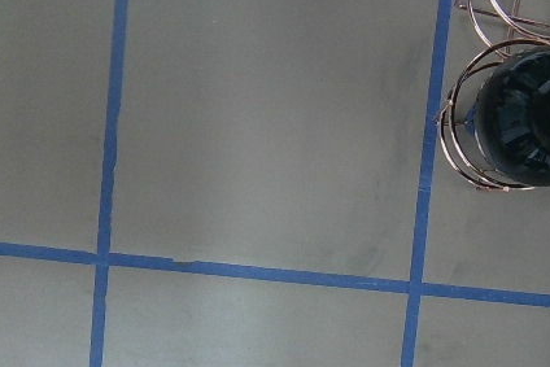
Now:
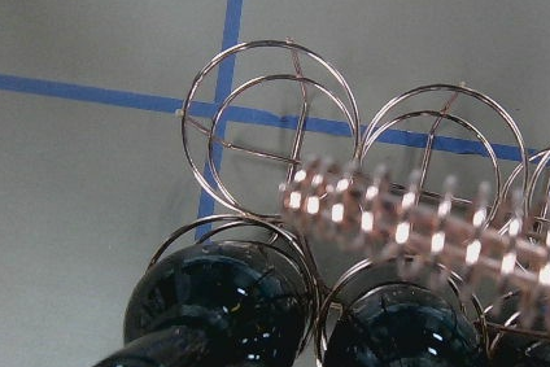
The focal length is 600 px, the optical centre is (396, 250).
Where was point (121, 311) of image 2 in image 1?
[368, 157]
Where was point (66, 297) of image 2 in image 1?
[322, 146]
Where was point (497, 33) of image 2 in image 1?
out of view
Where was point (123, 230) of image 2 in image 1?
[368, 86]
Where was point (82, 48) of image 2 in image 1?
out of view
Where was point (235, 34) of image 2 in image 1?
out of view
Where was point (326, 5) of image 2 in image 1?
out of view
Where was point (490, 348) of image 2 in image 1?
out of view
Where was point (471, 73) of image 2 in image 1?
out of view
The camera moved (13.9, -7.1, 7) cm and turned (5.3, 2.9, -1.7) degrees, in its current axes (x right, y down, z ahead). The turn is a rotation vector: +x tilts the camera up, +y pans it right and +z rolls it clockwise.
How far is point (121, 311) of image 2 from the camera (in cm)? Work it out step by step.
In image 1: (368, 157)
Lens distortion: small
With the camera's turn undone = (368, 157) rotated by (-5.3, -2.9, 1.7) degrees = (340, 212)
Shift in x = 340 - 121 = 219 px
Pixels from centre = 340 - 396 = -56 px
Depth = (focal length * move right - pixels from centre * move ahead) / shift = (600 * 13.9 - (-56) * 7) / 219 = (8340 - (-392)) / 219 = 8732 / 219 = 39.9 cm
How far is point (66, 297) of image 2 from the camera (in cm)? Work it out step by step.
In image 1: (322, 146)
Lens distortion: small
With the camera's turn undone = (322, 146) rotated by (-5.3, -2.9, 1.7) degrees = (294, 199)
Shift in x = 294 - 66 = 228 px
Pixels from centre = 294 - 396 = -102 px
Depth = (focal length * move right - pixels from centre * move ahead) / shift = (600 * 13.9 - (-102) * 7) / 228 = (8340 - (-714)) / 228 = 9054 / 228 = 39.7 cm
